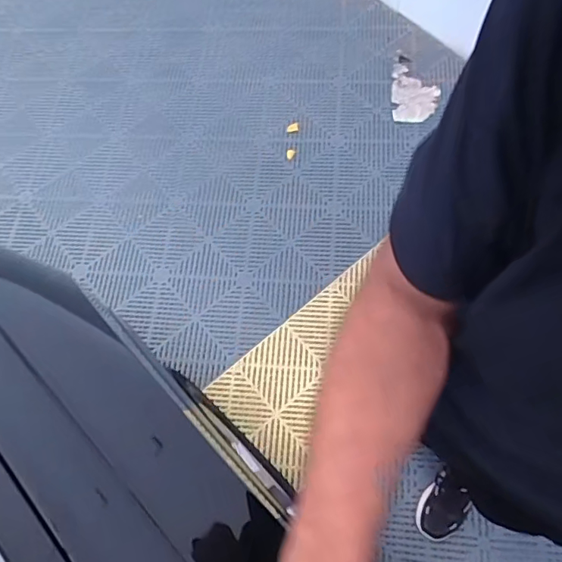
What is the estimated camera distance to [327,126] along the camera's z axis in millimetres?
1730

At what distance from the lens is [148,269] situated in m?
1.582

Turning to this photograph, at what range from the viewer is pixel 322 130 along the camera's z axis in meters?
1.721

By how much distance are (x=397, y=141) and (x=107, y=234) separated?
1.023m

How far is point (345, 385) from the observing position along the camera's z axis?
371mm

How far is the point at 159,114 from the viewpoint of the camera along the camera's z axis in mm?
1781

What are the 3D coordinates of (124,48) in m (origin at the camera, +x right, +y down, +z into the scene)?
(-0.598, -0.888, 1.873)

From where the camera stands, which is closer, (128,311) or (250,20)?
(128,311)

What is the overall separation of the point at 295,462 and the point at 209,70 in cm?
141.1

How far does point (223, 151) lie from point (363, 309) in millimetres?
1446

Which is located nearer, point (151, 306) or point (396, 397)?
point (396, 397)

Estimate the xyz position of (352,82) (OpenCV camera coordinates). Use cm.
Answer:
(25.9, -72.0, 177.4)

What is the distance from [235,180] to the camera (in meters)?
1.683

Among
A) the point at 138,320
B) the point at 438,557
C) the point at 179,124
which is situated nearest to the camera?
the point at 438,557

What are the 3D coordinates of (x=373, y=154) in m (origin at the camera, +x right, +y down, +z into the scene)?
(0.310, -0.428, 1.650)

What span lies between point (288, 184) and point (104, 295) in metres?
0.705

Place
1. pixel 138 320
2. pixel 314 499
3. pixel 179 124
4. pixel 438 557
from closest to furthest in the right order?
pixel 314 499
pixel 438 557
pixel 138 320
pixel 179 124

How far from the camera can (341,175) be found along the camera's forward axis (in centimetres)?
165.5

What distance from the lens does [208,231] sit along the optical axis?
161.3cm

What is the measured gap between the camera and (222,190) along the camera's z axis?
1.673m

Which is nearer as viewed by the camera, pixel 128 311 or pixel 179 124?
pixel 128 311

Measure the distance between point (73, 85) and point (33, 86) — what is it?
161 millimetres

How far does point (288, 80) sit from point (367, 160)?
452 mm
